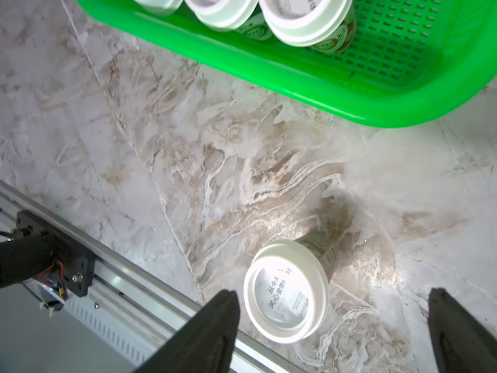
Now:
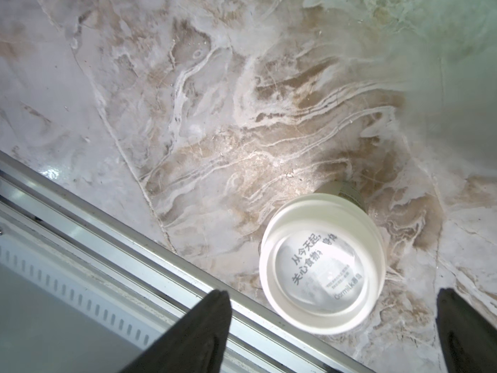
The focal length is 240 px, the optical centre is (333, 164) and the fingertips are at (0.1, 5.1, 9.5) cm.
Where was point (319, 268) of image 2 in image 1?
[285, 294]
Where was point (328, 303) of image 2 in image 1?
[293, 320]
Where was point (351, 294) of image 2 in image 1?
[305, 310]
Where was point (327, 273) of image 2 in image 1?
[291, 297]
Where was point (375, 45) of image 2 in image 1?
[319, 137]
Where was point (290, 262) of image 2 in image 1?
[267, 292]
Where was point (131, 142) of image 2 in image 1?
[179, 226]
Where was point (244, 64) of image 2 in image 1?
[244, 163]
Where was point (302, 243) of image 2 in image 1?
[273, 277]
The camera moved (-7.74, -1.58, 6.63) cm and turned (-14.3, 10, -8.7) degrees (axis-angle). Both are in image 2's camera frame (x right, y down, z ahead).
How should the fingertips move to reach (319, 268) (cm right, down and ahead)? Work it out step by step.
Match in image 1: (285, 294)
Lens distortion: small
Without the rotation = (285, 294) rotated by (14.3, -10, 8.7) degrees = (232, 218)
Disparity in x = 232 − 319 = -87 px
Pixels from centre = 232 − 333 = -101 px
Depth = (focal length × move right − pixels from centre × move ahead) ÷ disparity = (240 × (-7.74) − (-101) × 6.63) ÷ (-87) = (-1857.6 − (-669.63)) ÷ (-87) = -1187.97 ÷ (-87) = 13.7 cm
Right of the camera ≈ -0.8 cm
Down from the camera ≈ 5.5 cm
Offset = (right, down, depth) − fingertips = (-0.8, 5.5, 13.7) − (0.1, 5.1, 9.5) = (-0.9, 0.4, 4.2) cm
Between the fingers? no
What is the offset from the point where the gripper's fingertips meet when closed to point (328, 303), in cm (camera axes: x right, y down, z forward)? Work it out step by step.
Match in image 1: (293, 320)
Lens distortion: small
Without the rotation = (293, 320) rotated by (14.3, -10, 8.7) degrees = (238, 241)
Disparity in x = 238 − 328 = -90 px
Pixels from centre = 238 − 333 = -95 px
Depth = (focal length × move right − pixels from centre × move ahead) ÷ disparity = (240 × (-7.74) − (-95) × 6.63) ÷ (-90) = (-1857.6 − (-629.85)) ÷ (-90) = -1227.75 ÷ (-90) = 13.6 cm
Right of the camera ≈ -0.2 cm
Down from the camera ≈ 7.3 cm
Offset = (right, down, depth) − fingertips = (-0.2, 7.3, 13.6) − (0.1, 5.1, 9.5) = (-0.3, 2.2, 4.1) cm
Between the fingers? no
